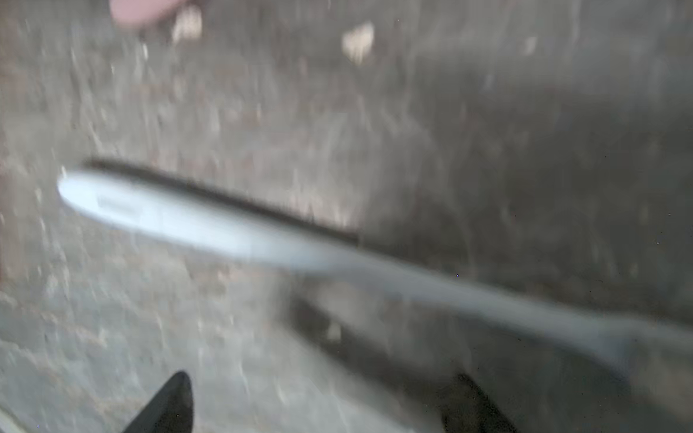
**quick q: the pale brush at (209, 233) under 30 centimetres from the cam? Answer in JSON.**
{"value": true}

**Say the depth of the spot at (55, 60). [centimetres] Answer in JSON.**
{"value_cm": 12.6}

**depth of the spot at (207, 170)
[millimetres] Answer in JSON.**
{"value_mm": 114}

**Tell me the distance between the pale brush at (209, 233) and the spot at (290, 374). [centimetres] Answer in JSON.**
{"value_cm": 4.6}

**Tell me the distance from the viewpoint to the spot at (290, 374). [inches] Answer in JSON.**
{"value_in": 4.8}

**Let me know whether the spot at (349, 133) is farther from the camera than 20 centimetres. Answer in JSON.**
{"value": false}

